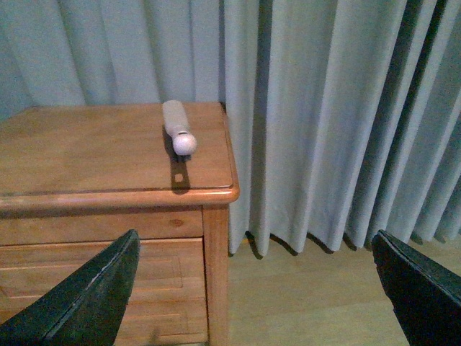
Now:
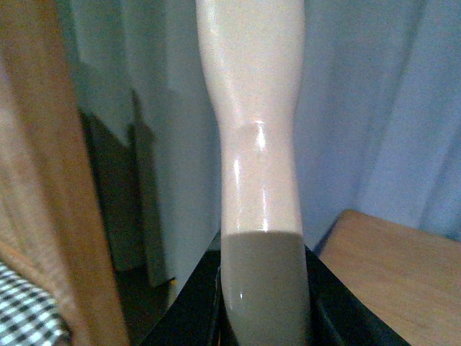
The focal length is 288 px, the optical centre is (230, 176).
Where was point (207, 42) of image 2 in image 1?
moved
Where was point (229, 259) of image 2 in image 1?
moved
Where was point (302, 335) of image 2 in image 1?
on the gripper
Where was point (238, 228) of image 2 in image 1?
moved
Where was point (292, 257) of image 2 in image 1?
on the gripper
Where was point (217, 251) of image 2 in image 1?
on the gripper
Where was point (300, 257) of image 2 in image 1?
on the gripper
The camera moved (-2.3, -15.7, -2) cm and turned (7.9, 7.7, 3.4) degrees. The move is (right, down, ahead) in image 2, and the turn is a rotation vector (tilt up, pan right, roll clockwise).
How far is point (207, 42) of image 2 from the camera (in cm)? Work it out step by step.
In image 1: it moved, so can't triangulate
Depth by eye: about 9.6 cm
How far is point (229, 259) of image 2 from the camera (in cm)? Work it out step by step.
In image 1: it moved, so can't triangulate
Depth by eye: about 7.4 cm
